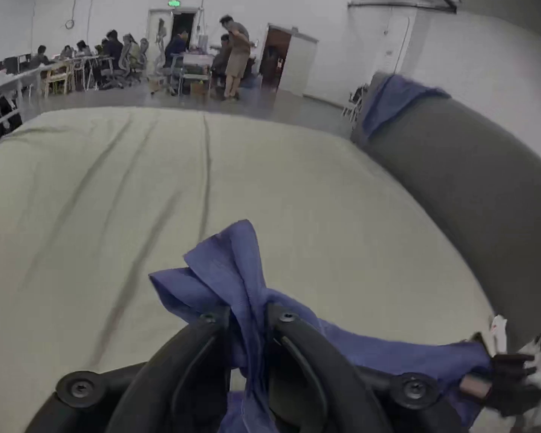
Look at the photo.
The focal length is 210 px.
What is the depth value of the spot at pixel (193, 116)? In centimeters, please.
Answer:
Around 92.4 cm.
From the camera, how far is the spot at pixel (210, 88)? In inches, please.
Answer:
The spot at pixel (210, 88) sits about 127.9 in away.
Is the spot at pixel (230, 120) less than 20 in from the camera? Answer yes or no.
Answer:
no
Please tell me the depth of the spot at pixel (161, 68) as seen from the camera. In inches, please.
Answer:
The spot at pixel (161, 68) sits about 106.8 in away.
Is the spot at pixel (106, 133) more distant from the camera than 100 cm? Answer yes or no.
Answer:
no
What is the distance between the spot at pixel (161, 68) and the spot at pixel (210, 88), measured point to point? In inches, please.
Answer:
That's roughly 38.2 in.
